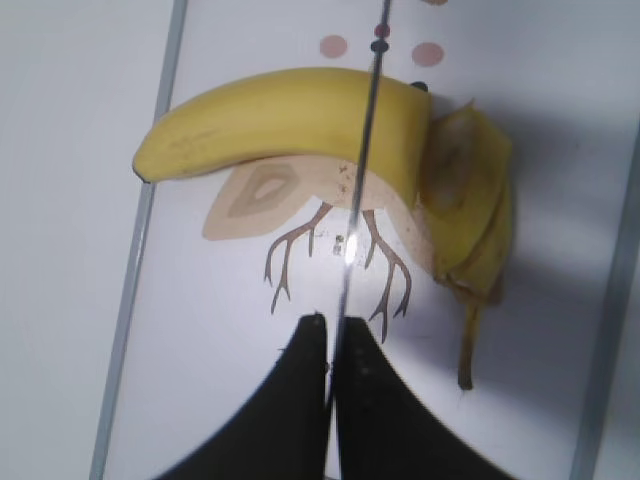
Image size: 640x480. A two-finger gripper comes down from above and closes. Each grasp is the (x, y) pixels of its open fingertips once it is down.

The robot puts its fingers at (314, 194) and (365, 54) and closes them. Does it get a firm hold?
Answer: Yes

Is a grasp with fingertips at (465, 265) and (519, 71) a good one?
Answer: No

